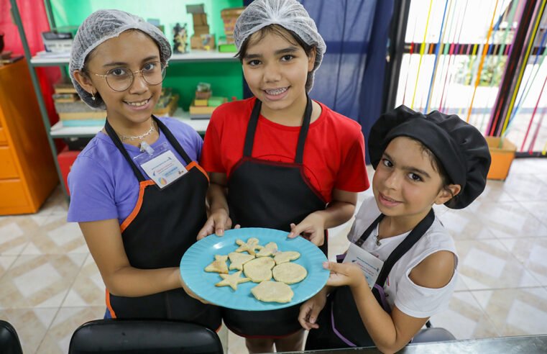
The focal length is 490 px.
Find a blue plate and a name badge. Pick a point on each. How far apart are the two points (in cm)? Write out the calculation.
Blue plate: pixel (244, 289), depth ~ 92.4 cm
Name badge: pixel (162, 166), depth ~ 102.9 cm
Offset in the image plane ~ 29.6 cm
Depth offset = 102.9 - 92.4 = 10.5 cm
Straight-line distance = sqrt(offset in the image plane**2 + depth offset**2) = sqrt(29.6**2 + 10.5**2) = 31.4 cm
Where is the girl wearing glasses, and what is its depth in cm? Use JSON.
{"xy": [136, 172], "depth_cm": 98.7}
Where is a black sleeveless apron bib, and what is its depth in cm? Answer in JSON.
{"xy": [272, 211], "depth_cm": 109.4}
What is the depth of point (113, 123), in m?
1.015
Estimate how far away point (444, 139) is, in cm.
84.0
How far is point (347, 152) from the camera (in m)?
1.068
